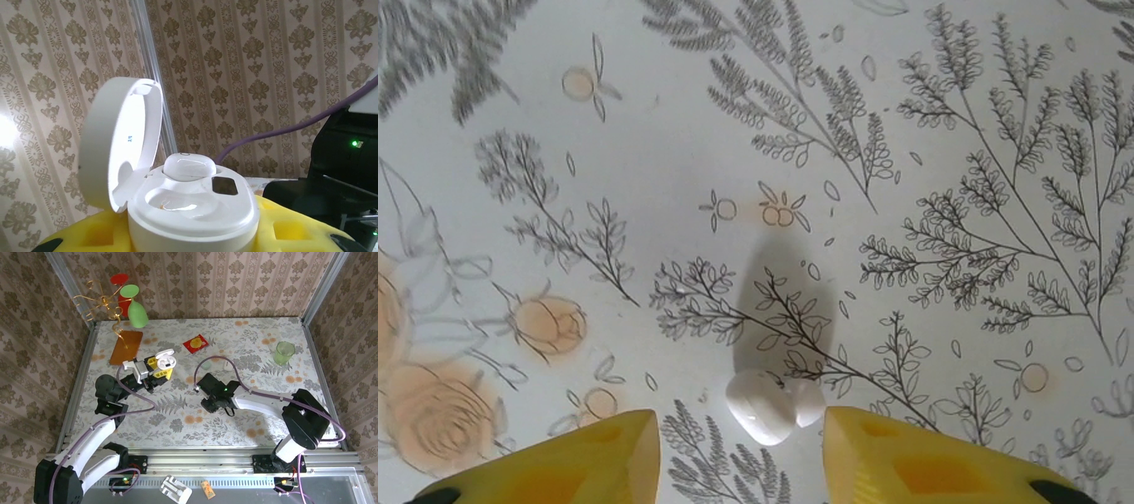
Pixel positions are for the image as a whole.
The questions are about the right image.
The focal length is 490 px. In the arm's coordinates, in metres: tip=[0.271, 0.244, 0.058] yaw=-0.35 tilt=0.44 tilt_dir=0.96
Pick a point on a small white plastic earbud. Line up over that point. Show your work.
Small white plastic earbud: at (772, 405)
Where the gripper would land: (720, 369)
Offset right in the image ≈ 0.012 m
Offset up in the image ≈ -0.006 m
Image right, in the arm's axes = (cos(yaw), sin(yaw)) = (cos(-0.35), sin(-0.35)) = (0.939, -0.343)
Image up, in the arm's axes = (-sin(yaw), cos(yaw)) = (0.343, 0.939)
Move = offset right * image right + offset up * image up = 0.012 * (0.939, -0.343) + (-0.006) * (0.343, 0.939) = (0.009, -0.010) m
Target = tip + move = (0.271, 0.244) + (0.009, -0.010) = (0.280, 0.234) m
Length of the move = sqrt(0.009^2 + (-0.010)^2) = 0.013 m
Lined up already (within 0.02 m)? 0.013 < 0.02, so yes
